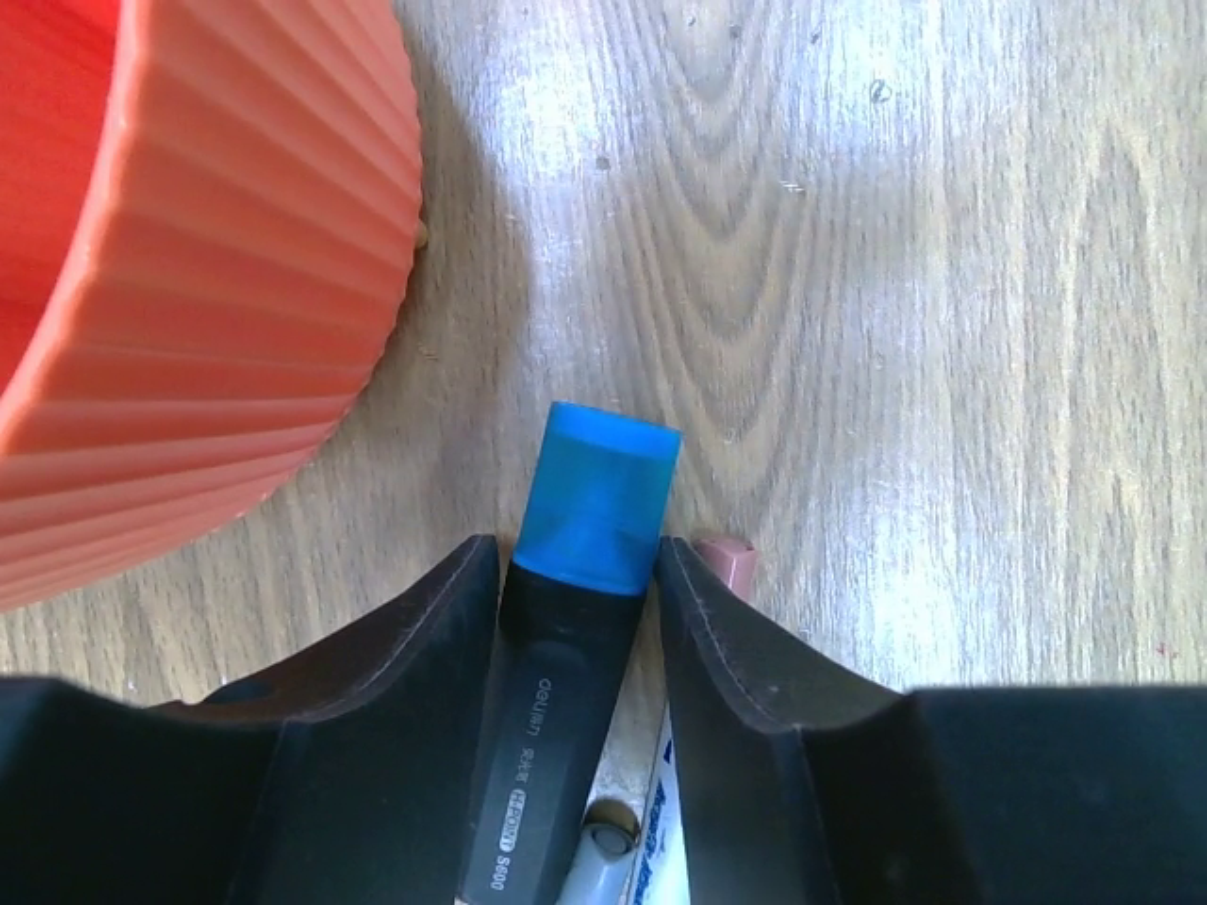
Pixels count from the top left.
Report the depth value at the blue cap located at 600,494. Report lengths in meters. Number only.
0.138
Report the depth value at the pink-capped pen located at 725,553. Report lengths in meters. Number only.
0.147
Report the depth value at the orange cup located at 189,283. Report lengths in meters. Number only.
0.073
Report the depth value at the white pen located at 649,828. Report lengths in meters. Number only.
0.155
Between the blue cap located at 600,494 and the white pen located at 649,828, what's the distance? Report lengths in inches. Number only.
2.9
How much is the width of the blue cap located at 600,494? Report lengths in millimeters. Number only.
26
